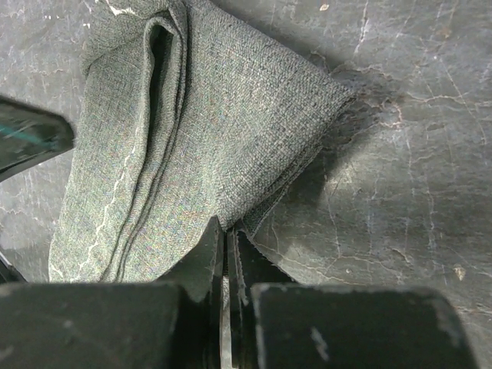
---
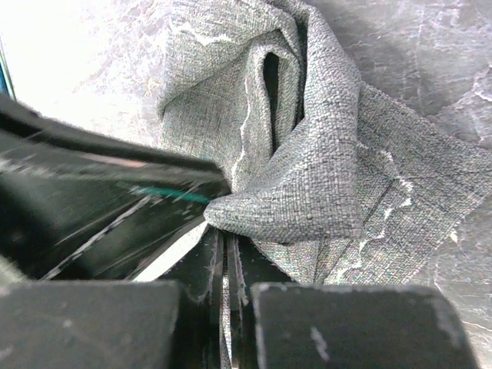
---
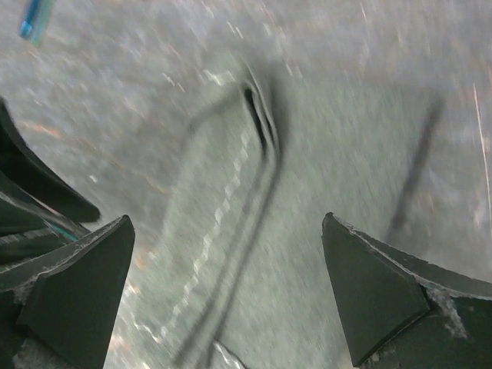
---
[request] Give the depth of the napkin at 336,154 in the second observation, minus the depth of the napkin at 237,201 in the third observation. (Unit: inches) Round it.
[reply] -7 inches
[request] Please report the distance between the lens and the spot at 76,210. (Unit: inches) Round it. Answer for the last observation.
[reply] 11 inches
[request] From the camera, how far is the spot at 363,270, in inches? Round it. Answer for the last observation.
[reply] 4 inches
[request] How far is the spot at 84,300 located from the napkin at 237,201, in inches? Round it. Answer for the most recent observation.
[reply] 7 inches
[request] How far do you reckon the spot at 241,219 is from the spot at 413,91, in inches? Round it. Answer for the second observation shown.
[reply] 3 inches
